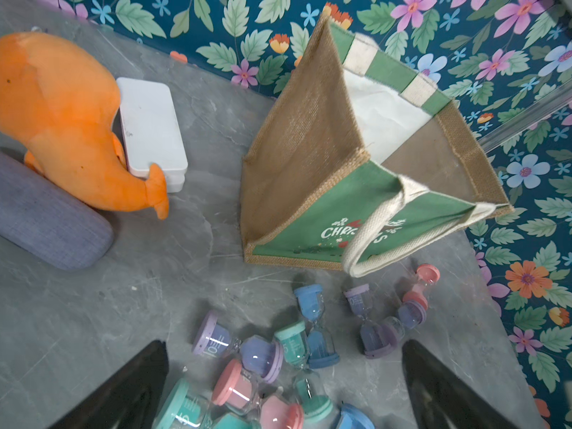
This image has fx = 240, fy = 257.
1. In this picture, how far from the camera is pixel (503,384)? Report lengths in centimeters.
50.4 centimeters from the camera.
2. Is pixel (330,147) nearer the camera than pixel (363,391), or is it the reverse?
Pixel (330,147) is in front.
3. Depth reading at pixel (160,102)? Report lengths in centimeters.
Around 33.3 centimeters.
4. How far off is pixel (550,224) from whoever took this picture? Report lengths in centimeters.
Maybe 59.1 centimeters.
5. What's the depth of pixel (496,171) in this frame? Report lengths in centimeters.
It's 70.4 centimeters away.
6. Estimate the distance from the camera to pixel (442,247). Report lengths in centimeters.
61.3 centimeters.
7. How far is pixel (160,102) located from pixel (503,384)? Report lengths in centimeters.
My estimate is 82.1 centimeters.
